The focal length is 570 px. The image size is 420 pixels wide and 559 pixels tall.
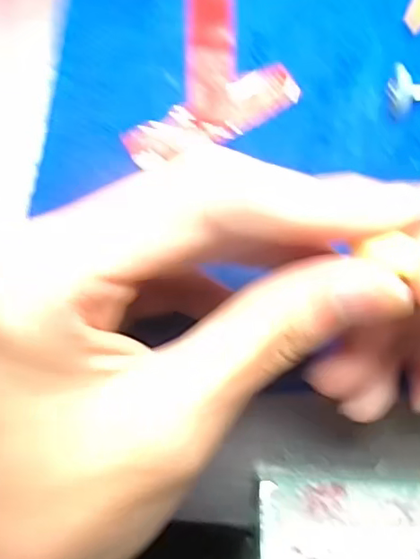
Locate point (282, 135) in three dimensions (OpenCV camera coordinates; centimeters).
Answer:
(2.5, -4.9, 19.8)

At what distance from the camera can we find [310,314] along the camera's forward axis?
4.82 inches

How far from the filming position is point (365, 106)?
0.662 ft

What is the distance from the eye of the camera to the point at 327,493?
17.8 cm

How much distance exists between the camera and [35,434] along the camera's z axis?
0.385 feet

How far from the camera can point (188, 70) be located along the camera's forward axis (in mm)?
198

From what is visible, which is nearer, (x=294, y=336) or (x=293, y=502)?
(x=294, y=336)

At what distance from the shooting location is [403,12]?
203mm

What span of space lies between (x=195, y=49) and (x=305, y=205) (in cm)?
10.5

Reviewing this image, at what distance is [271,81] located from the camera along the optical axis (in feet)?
0.64

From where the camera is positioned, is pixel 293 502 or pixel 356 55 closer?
pixel 293 502

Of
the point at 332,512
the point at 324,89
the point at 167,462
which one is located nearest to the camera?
the point at 167,462

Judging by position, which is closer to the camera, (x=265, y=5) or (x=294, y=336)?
(x=294, y=336)

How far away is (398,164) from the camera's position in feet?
0.66

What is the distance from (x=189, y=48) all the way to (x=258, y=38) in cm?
2.4

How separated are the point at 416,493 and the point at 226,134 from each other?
0.14m

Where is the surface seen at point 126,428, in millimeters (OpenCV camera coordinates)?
(-17, 31, 119)

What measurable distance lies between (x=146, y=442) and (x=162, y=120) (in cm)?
11.6

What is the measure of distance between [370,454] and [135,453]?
107mm

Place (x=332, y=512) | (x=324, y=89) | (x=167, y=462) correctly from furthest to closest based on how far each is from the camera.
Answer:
(x=324, y=89) → (x=332, y=512) → (x=167, y=462)

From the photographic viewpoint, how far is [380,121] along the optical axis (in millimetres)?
202

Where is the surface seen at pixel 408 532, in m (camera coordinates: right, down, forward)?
(0.064, 0.081, 0.177)

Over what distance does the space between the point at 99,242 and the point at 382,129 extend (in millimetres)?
131
